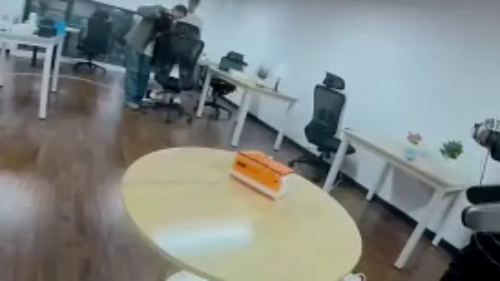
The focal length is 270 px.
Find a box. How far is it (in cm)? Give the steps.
Pixel: (260, 172)
Opposite edges: (234, 157), (282, 184)
Apparent size = √((282 − 234)² + (184 − 157)²) = 55 px
Actual size ≈ 14.9 cm
Depth = focal length × actual size / apparent size = 270 × 14.9 / 55 = 73.1 cm
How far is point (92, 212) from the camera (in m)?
1.37
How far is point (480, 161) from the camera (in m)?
2.25
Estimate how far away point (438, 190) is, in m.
1.74
